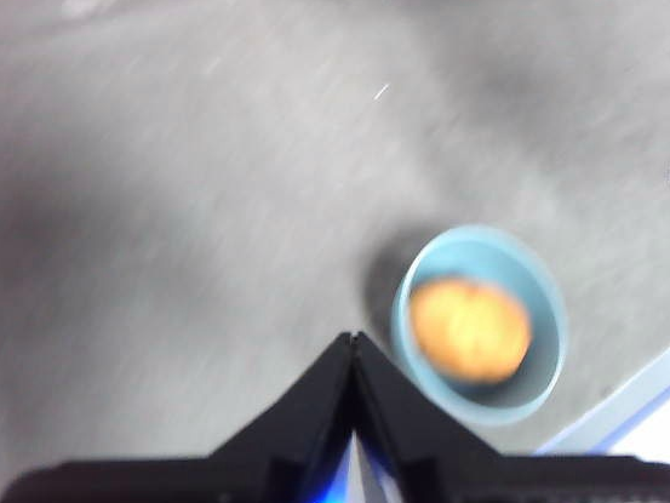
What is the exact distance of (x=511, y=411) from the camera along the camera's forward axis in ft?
1.116

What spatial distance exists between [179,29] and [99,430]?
282mm

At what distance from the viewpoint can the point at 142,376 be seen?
1.083ft

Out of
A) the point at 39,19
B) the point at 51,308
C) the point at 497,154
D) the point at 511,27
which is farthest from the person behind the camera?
the point at 511,27

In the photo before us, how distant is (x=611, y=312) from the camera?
0.460 m

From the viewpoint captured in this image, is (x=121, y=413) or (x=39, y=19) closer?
(x=121, y=413)

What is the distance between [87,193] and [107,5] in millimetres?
147

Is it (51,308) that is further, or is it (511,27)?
(511,27)

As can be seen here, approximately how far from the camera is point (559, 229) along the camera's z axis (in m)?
0.470

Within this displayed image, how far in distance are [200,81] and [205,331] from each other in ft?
0.599

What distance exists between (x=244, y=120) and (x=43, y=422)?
0.760 ft

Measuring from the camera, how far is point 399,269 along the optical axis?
0.409 metres

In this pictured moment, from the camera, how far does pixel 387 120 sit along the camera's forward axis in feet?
1.464

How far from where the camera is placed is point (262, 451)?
81 millimetres

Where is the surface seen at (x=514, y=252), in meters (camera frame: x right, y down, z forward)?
(0.124, 0.001, 0.376)

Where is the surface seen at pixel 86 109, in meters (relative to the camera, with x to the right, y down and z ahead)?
(-0.164, -0.094, 0.369)

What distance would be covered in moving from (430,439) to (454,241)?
299 mm

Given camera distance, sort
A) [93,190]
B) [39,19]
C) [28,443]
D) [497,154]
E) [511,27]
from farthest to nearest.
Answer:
[511,27]
[497,154]
[39,19]
[93,190]
[28,443]

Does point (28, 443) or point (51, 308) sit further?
point (51, 308)

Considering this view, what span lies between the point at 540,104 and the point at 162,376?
1.324ft

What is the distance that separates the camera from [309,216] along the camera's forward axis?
1.305 feet

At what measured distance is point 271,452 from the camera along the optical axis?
0.081m

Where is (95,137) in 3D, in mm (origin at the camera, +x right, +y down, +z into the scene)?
(-157, -75, 366)
